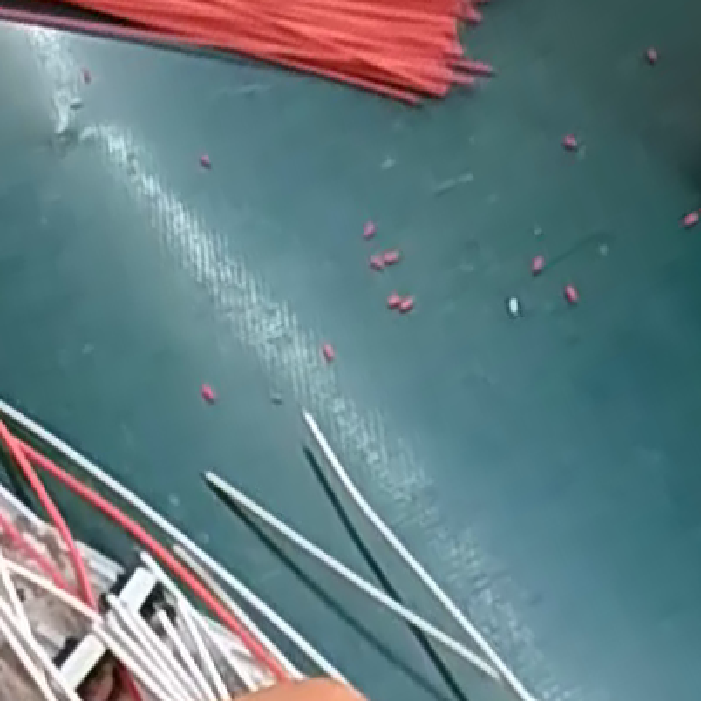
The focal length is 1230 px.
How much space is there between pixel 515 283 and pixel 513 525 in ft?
0.195

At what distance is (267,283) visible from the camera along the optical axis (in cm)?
27.4

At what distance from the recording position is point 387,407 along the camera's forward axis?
25.3 cm

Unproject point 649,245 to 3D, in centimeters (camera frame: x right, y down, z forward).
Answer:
(6.8, -2.4, 27.9)

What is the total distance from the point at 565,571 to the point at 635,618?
0.015 m

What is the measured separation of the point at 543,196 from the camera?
0.942ft

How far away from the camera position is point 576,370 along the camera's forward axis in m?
0.259

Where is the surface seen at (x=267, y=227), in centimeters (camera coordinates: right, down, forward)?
(-1.9, -2.8, 28.3)

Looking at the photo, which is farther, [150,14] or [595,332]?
[150,14]

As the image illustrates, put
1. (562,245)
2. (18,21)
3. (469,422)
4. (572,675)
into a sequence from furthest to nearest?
(18,21), (562,245), (469,422), (572,675)

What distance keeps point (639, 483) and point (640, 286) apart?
0.167 feet

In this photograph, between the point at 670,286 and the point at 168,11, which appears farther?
the point at 168,11

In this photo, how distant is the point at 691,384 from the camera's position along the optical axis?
255mm

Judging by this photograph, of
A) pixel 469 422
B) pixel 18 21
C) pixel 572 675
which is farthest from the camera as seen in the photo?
pixel 18 21

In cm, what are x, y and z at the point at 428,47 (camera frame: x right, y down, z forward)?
(2.0, -7.7, 31.1)

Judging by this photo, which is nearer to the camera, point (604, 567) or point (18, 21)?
point (604, 567)

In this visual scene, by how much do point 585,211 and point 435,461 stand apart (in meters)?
0.076

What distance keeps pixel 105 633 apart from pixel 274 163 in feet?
0.422

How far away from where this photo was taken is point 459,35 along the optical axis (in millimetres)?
314

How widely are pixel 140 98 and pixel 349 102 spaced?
2.11 inches

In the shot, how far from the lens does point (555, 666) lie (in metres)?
0.220

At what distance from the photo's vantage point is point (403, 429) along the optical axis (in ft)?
0.819

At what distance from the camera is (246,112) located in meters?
0.307
